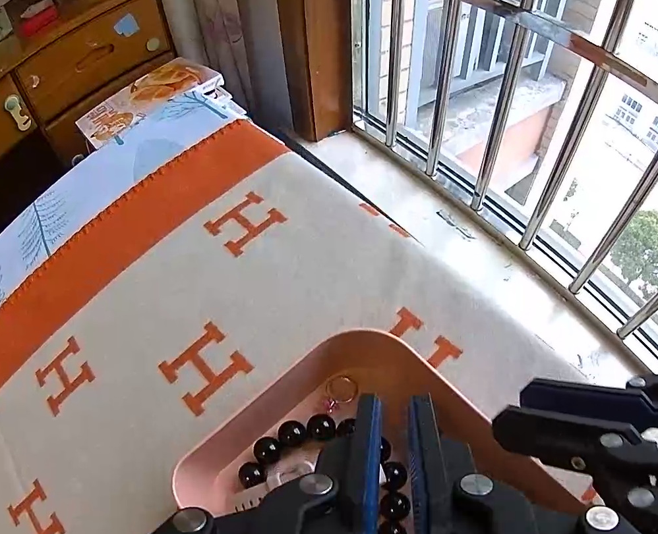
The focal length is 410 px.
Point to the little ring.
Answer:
(339,390)

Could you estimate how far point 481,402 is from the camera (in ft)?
0.665

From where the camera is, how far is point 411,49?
641 millimetres

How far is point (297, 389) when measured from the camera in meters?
0.197

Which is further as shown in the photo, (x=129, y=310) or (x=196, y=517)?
(x=129, y=310)

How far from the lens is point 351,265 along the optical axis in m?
0.261

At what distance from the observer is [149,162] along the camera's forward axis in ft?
1.146

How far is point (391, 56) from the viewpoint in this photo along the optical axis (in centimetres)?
64.7

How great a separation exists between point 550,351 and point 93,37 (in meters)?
0.918

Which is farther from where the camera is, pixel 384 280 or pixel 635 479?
pixel 384 280

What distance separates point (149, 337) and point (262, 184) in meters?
0.142

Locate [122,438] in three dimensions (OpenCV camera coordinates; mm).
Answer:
(-130, 100, 209)

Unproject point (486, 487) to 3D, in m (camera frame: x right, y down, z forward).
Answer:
(0.031, 0.045, 0.069)

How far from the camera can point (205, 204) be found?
0.304 metres

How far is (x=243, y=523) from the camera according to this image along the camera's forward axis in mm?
68

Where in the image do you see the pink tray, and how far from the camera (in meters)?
(283, 384), 0.181 meters

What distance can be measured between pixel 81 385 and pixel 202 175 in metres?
0.190

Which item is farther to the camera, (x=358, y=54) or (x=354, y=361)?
(x=358, y=54)

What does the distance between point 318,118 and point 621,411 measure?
0.826 meters
